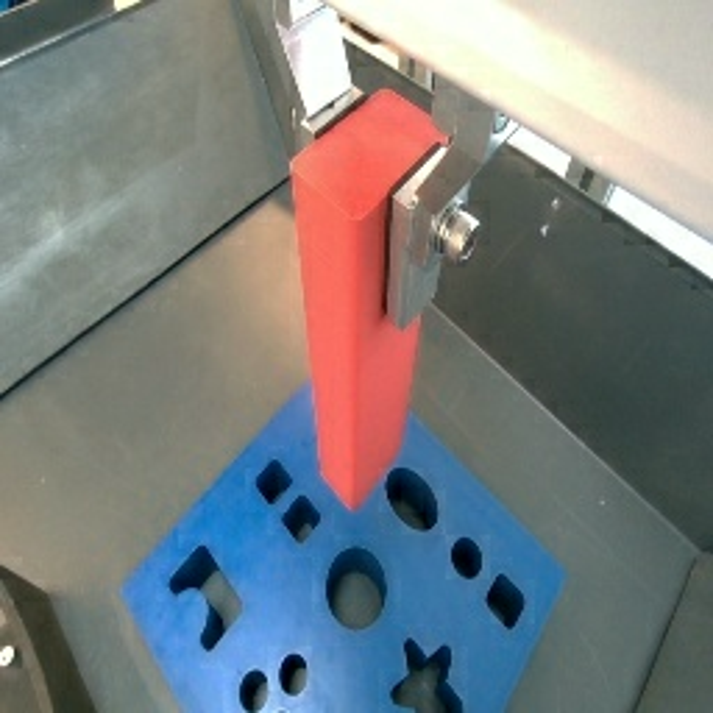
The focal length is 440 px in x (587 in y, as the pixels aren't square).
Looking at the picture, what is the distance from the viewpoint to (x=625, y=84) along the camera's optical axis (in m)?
0.060

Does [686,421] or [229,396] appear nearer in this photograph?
[686,421]

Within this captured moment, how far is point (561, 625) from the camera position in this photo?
0.341 m

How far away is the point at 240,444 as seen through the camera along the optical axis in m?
0.411

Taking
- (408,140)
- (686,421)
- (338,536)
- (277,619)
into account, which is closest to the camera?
(408,140)

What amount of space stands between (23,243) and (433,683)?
481 millimetres

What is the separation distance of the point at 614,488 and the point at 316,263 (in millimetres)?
380

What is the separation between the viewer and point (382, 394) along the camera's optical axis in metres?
0.174

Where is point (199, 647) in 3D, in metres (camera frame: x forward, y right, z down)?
(0.289, -0.100, 0.147)

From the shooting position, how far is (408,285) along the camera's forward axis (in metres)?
0.125

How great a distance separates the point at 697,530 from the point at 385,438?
12.95 inches

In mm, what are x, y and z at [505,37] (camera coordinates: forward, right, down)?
(69, 25, -38)

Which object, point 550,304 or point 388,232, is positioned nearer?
point 388,232

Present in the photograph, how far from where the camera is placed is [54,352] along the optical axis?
45.5 cm

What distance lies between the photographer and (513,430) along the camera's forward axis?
16.49 inches

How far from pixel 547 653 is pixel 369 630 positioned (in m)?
0.148

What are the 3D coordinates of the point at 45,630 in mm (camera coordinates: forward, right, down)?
(311, -219, 149)

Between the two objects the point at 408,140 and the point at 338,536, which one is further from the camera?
the point at 338,536

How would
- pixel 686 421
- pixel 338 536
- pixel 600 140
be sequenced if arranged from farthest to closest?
1. pixel 686 421
2. pixel 338 536
3. pixel 600 140

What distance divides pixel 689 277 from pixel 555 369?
12.1 cm

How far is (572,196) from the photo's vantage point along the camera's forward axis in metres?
0.356

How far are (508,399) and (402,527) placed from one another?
0.174m

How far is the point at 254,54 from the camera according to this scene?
1.801 ft
